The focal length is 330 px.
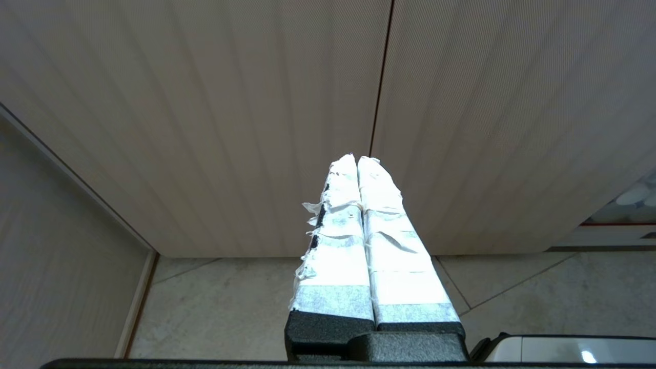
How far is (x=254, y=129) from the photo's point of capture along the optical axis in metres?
0.40

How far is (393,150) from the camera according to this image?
17.14 inches

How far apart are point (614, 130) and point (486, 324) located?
456mm

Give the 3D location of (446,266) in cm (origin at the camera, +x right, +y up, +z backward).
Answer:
(26.9, -17.9, -76.4)

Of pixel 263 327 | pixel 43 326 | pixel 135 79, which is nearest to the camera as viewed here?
pixel 135 79

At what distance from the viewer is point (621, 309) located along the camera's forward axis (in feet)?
2.31

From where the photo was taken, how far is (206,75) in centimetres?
33.3

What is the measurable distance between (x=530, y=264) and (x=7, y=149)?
0.96 m

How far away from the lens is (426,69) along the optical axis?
0.33 m

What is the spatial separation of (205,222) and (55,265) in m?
0.22

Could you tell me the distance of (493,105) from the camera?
37.1 centimetres

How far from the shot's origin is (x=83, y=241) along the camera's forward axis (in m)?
0.54

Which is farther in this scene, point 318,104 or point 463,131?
point 463,131

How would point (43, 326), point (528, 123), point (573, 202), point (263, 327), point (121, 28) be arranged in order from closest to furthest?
point (121, 28) < point (528, 123) < point (43, 326) < point (573, 202) < point (263, 327)

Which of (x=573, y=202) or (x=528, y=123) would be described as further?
(x=573, y=202)

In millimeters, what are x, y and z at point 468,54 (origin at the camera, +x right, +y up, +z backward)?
(132, 128, -317)

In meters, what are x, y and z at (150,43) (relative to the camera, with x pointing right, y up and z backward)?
(-0.163, 0.133, -0.303)

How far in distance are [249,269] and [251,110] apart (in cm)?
47.2

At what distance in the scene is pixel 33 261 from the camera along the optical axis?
0.45 metres

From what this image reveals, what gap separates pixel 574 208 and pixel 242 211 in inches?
21.99

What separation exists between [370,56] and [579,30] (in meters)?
0.19

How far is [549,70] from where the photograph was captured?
33.4 centimetres

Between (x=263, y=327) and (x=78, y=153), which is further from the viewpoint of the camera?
(x=263, y=327)
